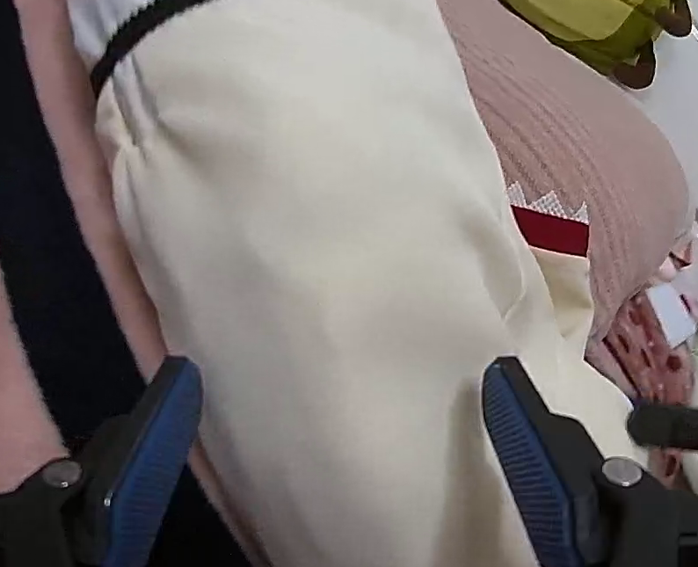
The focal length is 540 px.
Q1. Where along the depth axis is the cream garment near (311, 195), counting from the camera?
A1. 5.0 inches

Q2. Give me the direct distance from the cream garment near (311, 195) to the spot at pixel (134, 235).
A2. 2.1 inches

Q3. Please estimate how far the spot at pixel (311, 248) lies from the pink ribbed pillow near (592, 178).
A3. 10.2 inches

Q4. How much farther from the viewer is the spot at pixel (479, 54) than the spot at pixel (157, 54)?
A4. 8.6 inches

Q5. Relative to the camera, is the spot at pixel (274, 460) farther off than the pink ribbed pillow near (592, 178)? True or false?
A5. False

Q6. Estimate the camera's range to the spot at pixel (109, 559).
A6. 2.6 inches

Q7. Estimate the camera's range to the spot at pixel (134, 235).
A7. 5.6 inches

